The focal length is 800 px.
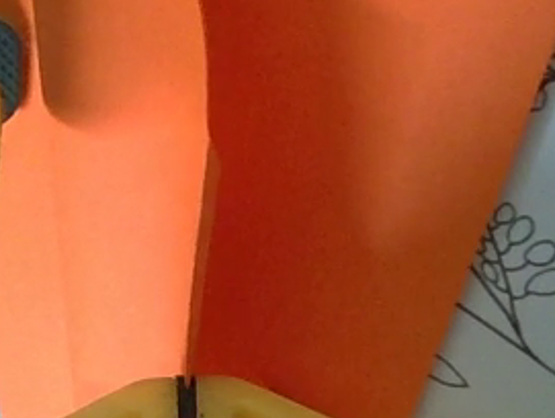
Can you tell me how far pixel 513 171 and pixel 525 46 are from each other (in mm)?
13

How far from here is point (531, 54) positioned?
0.082 meters

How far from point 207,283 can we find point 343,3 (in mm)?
39

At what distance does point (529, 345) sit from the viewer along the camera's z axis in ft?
0.294

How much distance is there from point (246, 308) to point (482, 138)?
36mm

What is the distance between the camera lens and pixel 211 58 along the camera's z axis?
9.7cm

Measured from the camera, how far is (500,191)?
0.087 meters

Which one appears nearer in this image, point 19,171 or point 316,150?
point 316,150

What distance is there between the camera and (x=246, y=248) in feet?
0.331

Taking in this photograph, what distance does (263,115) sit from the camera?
0.096 m

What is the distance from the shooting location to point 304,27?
0.301 feet

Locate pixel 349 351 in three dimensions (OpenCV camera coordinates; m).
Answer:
(0.008, 0.016, 0.098)

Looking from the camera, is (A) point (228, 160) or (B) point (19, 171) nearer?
(A) point (228, 160)

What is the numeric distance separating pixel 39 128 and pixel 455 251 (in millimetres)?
65

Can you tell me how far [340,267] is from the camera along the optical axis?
9.6 centimetres

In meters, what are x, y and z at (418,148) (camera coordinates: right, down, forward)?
(0.015, -0.007, 0.089)

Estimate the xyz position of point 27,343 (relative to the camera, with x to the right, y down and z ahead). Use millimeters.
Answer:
(-41, 22, 132)

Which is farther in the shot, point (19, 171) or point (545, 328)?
point (19, 171)

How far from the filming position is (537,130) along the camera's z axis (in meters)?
0.084

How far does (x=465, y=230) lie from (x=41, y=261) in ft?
0.225
